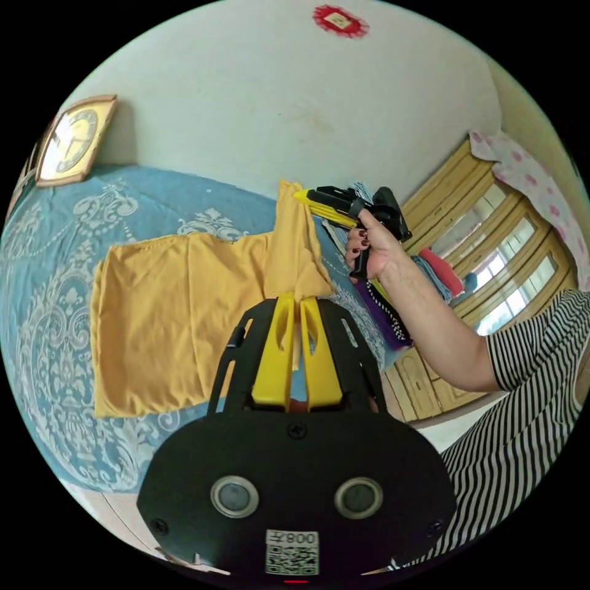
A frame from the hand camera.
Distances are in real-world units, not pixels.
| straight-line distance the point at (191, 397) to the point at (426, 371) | 179.7cm. |
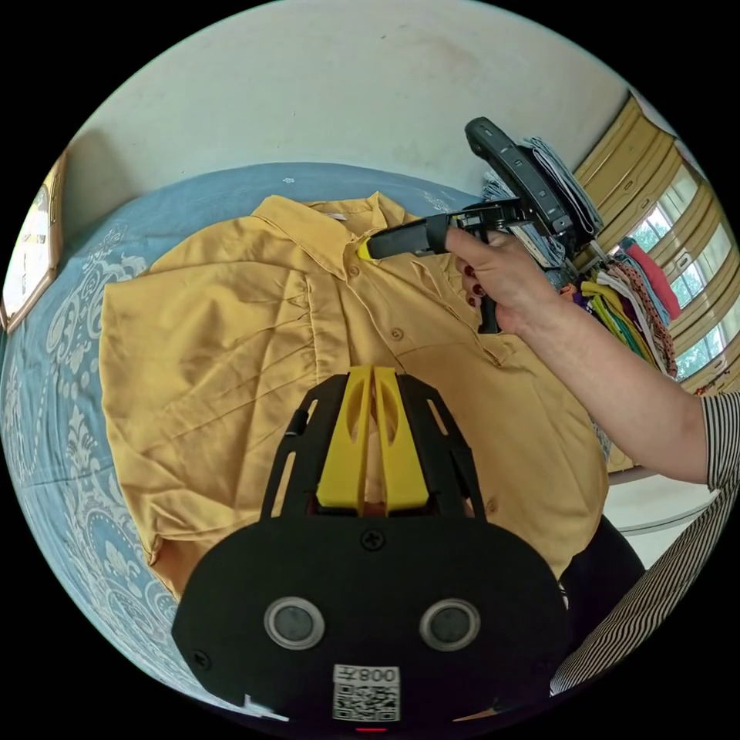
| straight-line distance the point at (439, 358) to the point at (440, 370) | 1.6cm. |
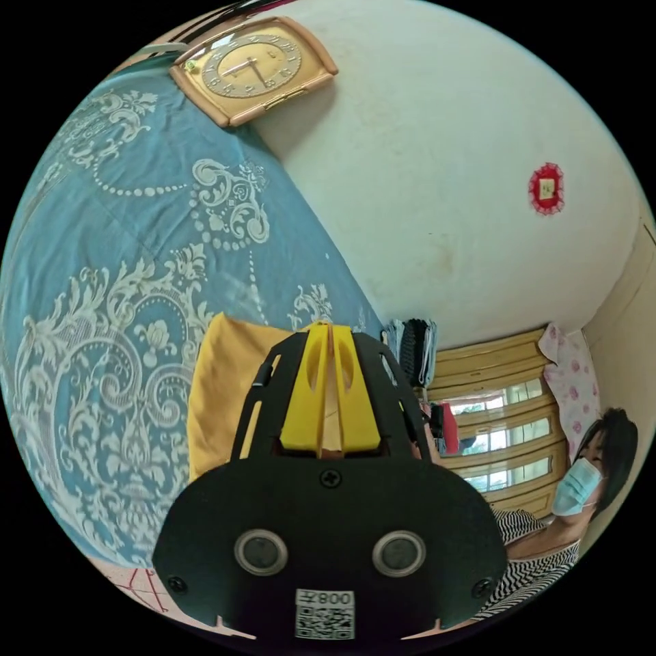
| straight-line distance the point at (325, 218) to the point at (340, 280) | 27.2cm. |
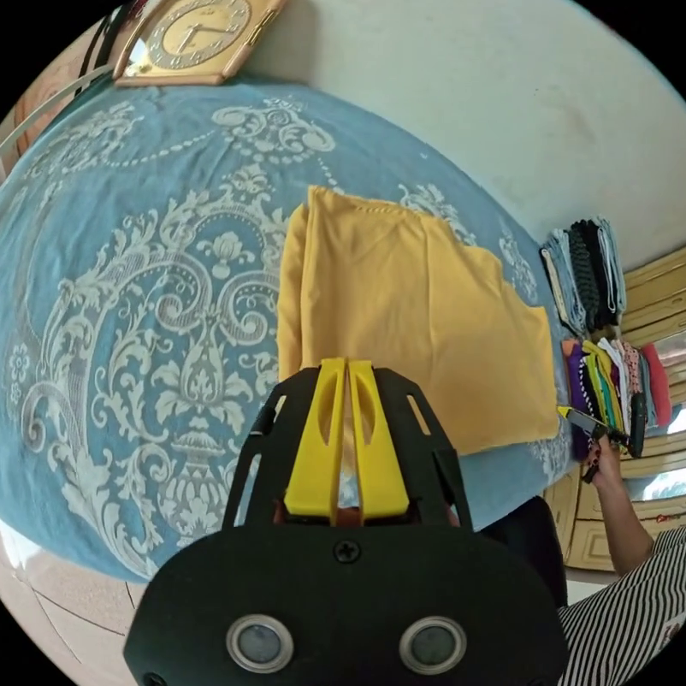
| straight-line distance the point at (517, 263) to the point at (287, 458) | 87.1cm. |
